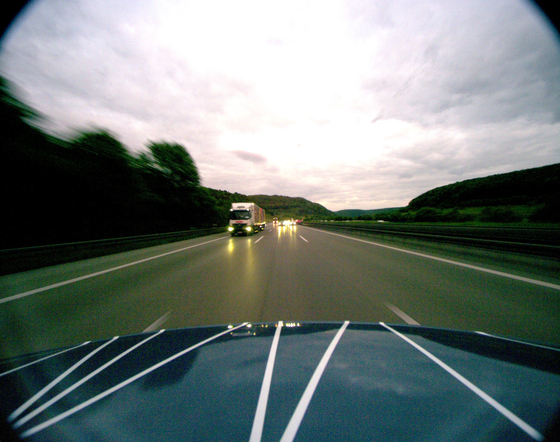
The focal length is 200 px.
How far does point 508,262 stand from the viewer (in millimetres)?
7271

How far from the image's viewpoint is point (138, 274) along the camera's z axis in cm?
663

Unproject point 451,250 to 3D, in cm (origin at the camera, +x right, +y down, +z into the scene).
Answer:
(751, 121, 866)

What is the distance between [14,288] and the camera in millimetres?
5414

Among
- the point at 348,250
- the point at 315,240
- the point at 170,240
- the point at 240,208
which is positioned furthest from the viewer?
the point at 240,208

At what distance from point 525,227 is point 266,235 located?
3127 centimetres

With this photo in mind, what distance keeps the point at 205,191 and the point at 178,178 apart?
28.3ft

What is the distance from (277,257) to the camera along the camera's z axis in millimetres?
9039

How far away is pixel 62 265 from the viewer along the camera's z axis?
323 inches

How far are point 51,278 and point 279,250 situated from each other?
889 centimetres

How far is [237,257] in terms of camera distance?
9285 millimetres

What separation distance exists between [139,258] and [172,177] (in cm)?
1914

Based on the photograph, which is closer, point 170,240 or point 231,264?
point 231,264

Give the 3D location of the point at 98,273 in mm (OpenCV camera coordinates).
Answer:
(-6332, 1749, 6833)

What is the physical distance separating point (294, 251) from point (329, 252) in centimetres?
191

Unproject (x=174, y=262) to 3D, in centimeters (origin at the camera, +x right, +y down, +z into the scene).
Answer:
(-456, 170, 845)

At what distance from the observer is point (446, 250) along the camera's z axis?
1027 centimetres

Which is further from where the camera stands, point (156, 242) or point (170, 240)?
point (170, 240)

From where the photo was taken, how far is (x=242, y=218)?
20.9 metres

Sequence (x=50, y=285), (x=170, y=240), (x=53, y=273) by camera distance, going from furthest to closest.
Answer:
(x=170, y=240), (x=53, y=273), (x=50, y=285)

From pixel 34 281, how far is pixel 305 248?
10.8m

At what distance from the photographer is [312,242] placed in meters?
15.1

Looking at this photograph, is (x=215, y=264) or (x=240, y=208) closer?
(x=215, y=264)
